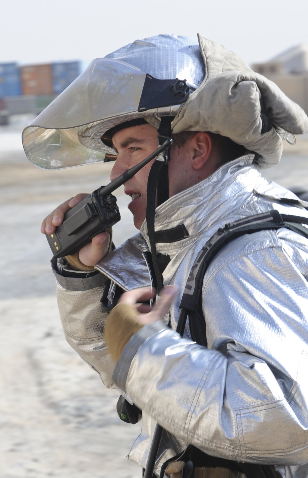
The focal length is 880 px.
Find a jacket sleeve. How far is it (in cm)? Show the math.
Location: (85, 318)
Opposite edges: (75, 274), (107, 387)
Size in pixels = sqrt((107 - 75)^2 + (387 - 274)^2) = 117 px
True size ≈ 23.9 cm
Depth = focal length * true size / size in pixels = 880 * 23.9 / 117 = 179.8 cm
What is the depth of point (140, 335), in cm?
130.7
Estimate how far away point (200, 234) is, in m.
1.47
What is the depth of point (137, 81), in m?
1.51
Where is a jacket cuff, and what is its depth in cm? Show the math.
Location: (132, 351)
Opposite edges: (115, 382), (158, 320)
Size in pixels = sqrt((158 - 115)^2 + (382 - 320)^2) = 75 px
True size ≈ 11.3 cm
Depth = focal length * true size / size in pixels = 880 * 11.3 / 75 = 132.6 cm
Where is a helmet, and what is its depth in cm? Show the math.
Location: (114, 99)
Opposite edges: (26, 155), (198, 46)
Size in pixels = sqrt((198 - 26)^2 + (155 - 46)^2) = 204 px
True size ≈ 36.1 cm
Depth = focal length * true size / size in pixels = 880 * 36.1 / 204 = 155.7 cm
